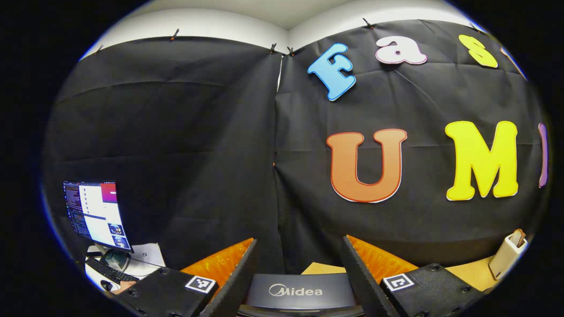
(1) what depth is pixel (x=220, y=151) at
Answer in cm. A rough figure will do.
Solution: 72cm
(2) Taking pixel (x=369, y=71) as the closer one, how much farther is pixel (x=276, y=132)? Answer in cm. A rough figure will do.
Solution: 27cm
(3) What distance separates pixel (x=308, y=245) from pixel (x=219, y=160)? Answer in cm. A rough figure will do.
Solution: 59cm
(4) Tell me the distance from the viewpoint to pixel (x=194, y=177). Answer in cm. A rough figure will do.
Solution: 67cm
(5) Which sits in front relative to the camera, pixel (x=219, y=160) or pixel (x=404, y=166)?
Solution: pixel (x=404, y=166)
